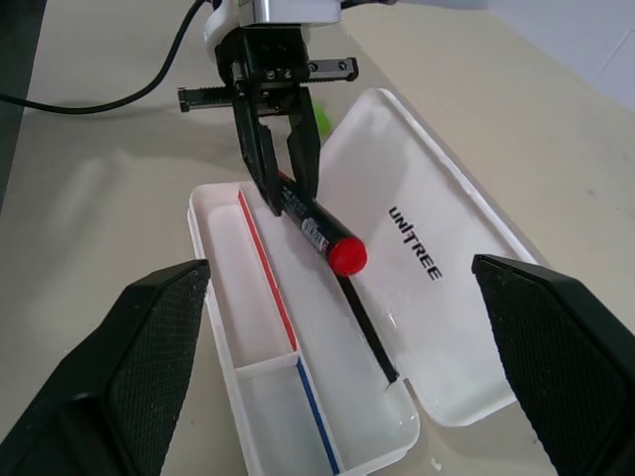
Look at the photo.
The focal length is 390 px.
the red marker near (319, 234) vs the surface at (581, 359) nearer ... the surface at (581, 359)
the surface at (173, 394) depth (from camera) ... 3.1 in
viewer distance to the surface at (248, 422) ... 7.8 in
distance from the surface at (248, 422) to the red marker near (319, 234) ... 4.1 in
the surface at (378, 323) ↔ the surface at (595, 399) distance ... 7.6 in
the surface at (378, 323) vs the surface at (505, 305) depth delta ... 6.5 in
